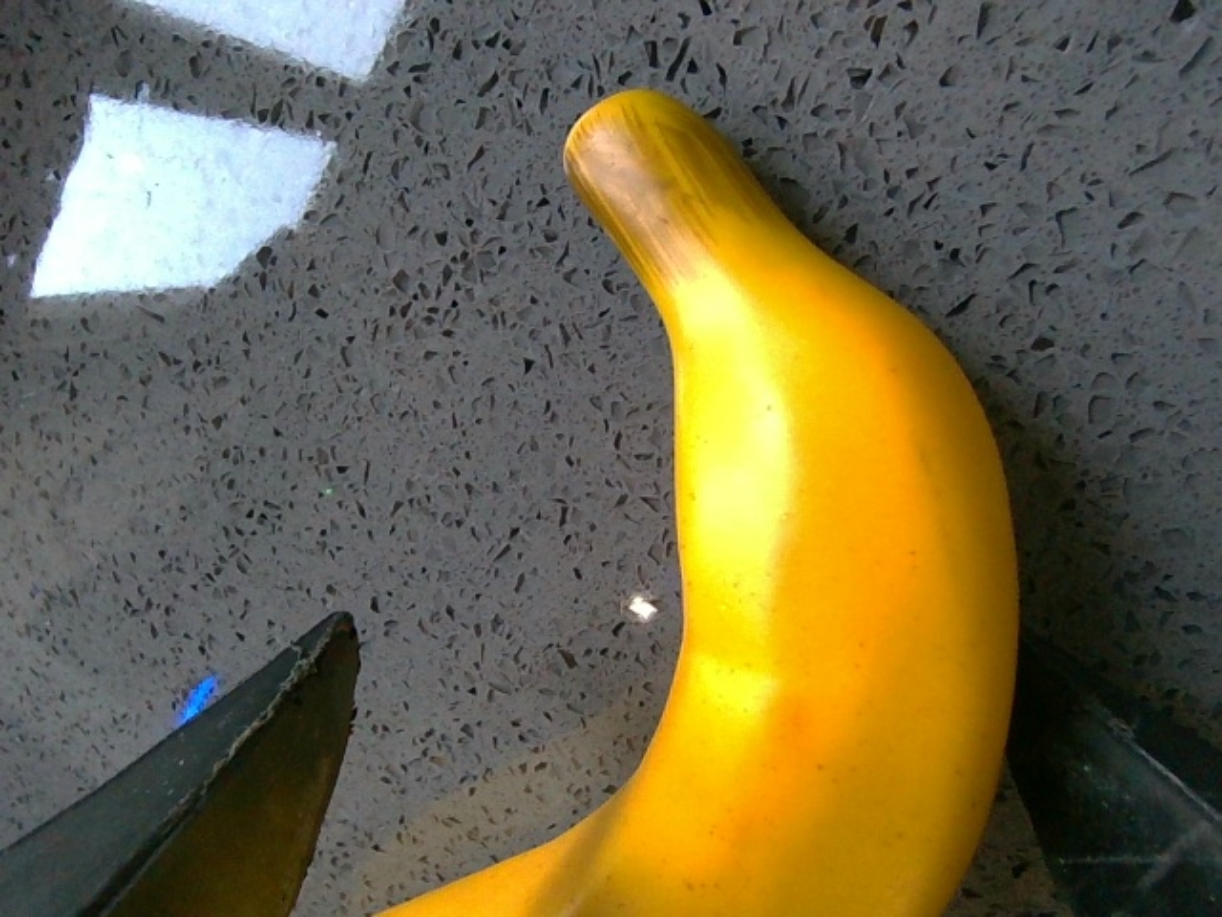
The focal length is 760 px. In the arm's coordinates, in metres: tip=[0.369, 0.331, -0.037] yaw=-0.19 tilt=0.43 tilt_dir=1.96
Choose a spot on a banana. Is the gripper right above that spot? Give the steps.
Banana: at (816, 774)
Where the gripper would land: (670, 638)
Offset right in the picture ≈ 0.019 m
Offset up in the picture ≈ -0.002 m
Picture right, in the arm's axes = (cos(yaw), sin(yaw)) = (cos(-0.19), sin(-0.19)) = (0.982, -0.189)
Picture up, in the arm's axes = (-sin(yaw), cos(yaw)) = (0.189, 0.982)
Move = offset right × picture right + offset up × picture up = 0.019 × (0.982, -0.189) + (-0.002) × (0.189, 0.982) = (0.018, -0.006) m
Target = tip + move = (0.369, 0.331) + (0.018, -0.006) = (0.387, 0.325) m
Distance to move = √(0.018² + (-0.006)²) = 0.019 m
Lined up (within 0.02 m)? 0.019 < 0.02, so yes
